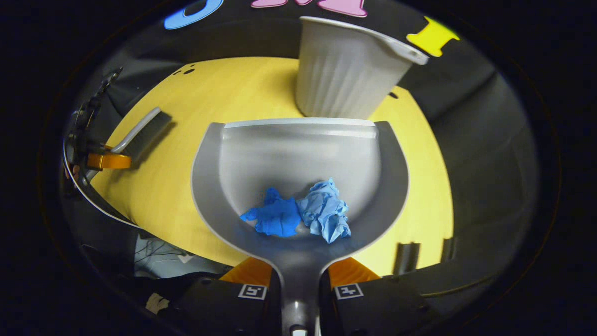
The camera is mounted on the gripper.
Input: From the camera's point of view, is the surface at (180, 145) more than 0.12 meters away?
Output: Yes
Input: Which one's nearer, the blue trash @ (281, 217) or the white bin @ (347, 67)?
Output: The blue trash
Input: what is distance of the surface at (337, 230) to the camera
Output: Approximately 12 centimeters
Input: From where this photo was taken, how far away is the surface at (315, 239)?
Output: Approximately 13 centimeters
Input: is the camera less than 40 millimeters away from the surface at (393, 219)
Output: No
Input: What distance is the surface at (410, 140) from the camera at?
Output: Approximately 35 centimeters
